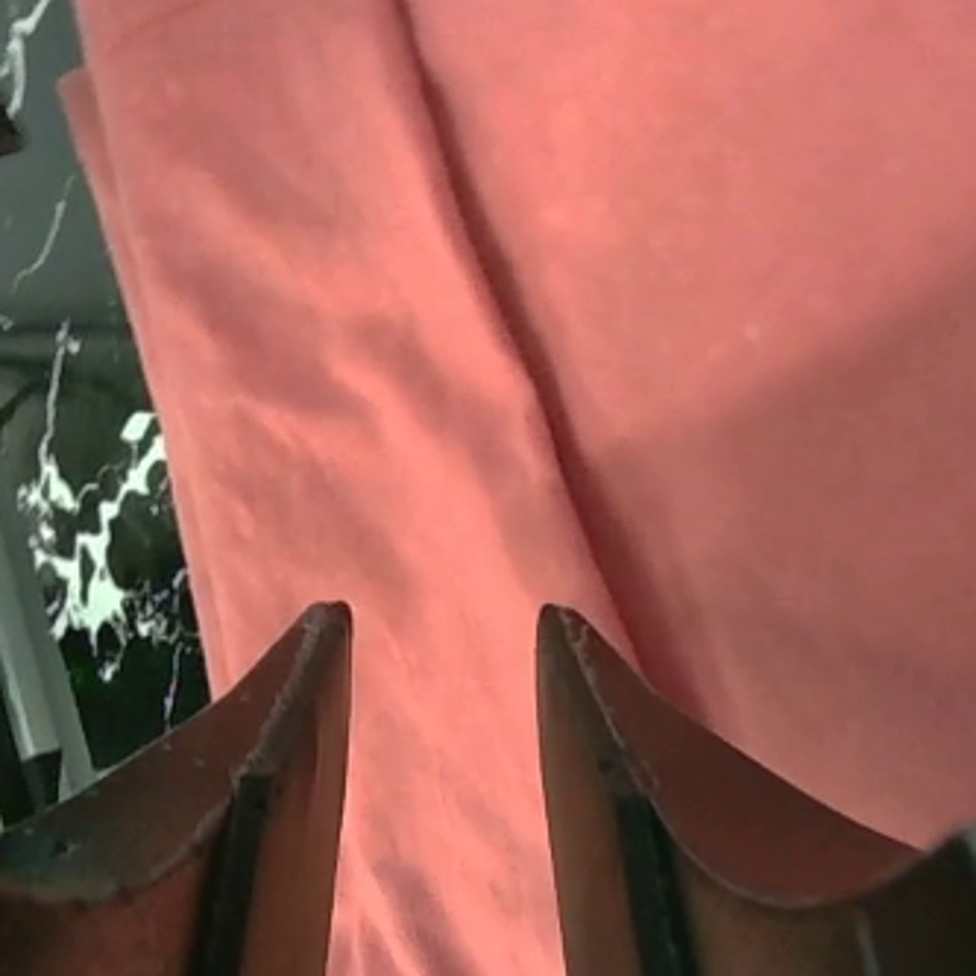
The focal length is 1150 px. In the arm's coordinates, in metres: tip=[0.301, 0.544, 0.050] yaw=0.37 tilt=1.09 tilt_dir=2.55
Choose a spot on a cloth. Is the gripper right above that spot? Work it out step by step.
Cloth: at (912, 256)
Going straight down, the gripper lands at: (596, 594)
Gap right in the image ≈ 0.048 m
Gap up in the image ≈ 0.045 m
Image right, in the arm's axes = (cos(yaw), sin(yaw)) = (cos(0.37), sin(0.37)) = (0.932, 0.362)
Image up, in the arm's axes = (-sin(yaw), cos(yaw)) = (-0.362, 0.932)
Move = gap right × image right + gap up × image up = 0.048 × (0.932, 0.362) + 0.045 × (-0.362, 0.932) = (0.028, 0.059) m
Target = tip + move = (0.301, 0.544) + (0.028, 0.059) = (0.329, 0.603) m
Length of the move = √(0.028² + 0.059²) = 0.065 m
Lined up (within 0.02 m)? 0.065 ≥ 0.02, so no
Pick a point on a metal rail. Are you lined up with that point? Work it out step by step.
Metal rail: at (10, 555)
Going straight down, the gripper lands at: (596, 594)
Gap right in the image ≈ -0.244 m
Gap up in the image ≈ -0.018 m (as if seen from straight overhead; perspective puts the point's pixel above the landing spot)
Image right, in the arm's axes = (cos(yaw), sin(yaw)) = (cos(0.37), sin(0.37)) = (0.932, 0.362)
Image up, in the arm's axes = (-sin(yaw), cos(yaw)) = (-0.362, 0.932)
Move = gap right × image right + gap up × image up = -0.244 × (0.932, 0.362) + (-0.018) × (-0.362, 0.932) = (-0.221, -0.105) m
Target = tip + move = (0.301, 0.544) + (-0.221, -0.105) = (0.080, 0.439) m
Length of the move = √((-0.221)² + (-0.105)²) = 0.245 m
Lined up (within 0.02 m)? 0.245 ≥ 0.02, so no
